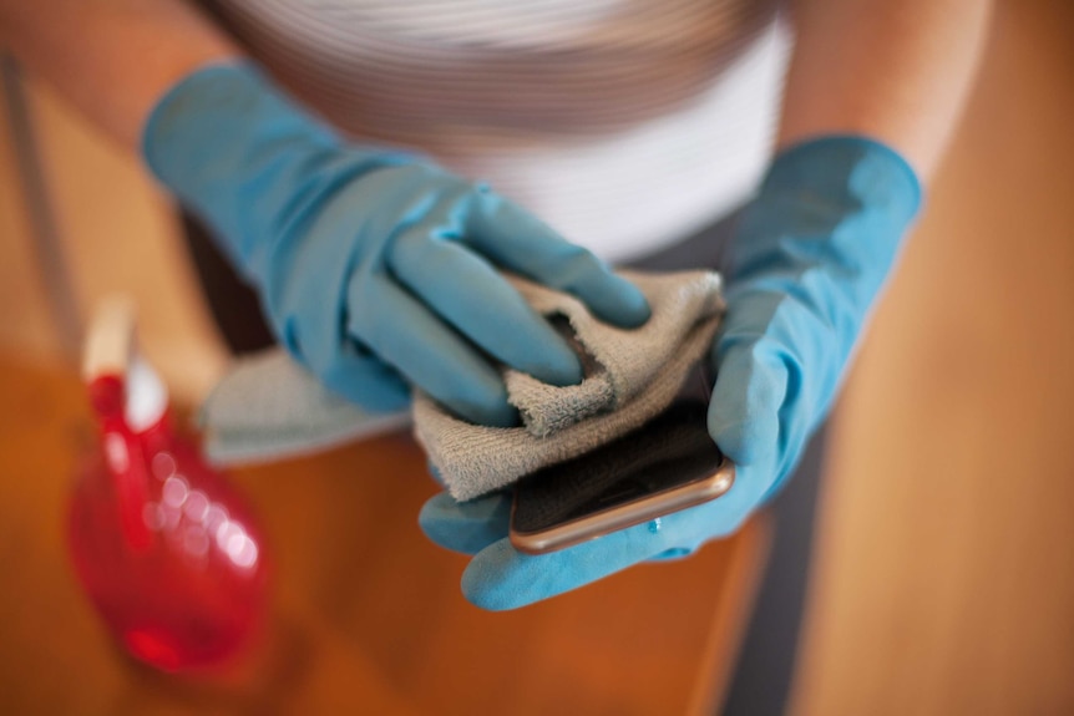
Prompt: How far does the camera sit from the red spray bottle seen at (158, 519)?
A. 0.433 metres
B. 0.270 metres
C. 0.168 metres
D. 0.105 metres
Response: A

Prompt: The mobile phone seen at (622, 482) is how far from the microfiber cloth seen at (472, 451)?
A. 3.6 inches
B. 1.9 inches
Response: B

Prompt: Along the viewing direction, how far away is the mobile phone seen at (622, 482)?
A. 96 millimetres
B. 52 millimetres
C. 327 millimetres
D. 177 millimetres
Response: C

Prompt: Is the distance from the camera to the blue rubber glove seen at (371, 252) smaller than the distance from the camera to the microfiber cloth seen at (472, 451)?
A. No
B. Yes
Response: A

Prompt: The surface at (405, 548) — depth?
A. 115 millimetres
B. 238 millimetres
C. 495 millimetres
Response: C

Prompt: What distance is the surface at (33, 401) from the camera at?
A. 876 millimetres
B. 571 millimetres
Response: B

